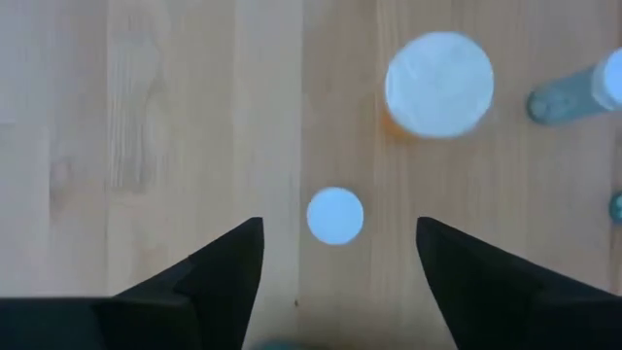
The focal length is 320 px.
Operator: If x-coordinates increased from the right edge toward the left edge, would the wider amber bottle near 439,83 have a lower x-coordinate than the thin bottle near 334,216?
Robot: yes
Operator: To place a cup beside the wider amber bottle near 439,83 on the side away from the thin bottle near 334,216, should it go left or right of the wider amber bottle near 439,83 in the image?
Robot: right
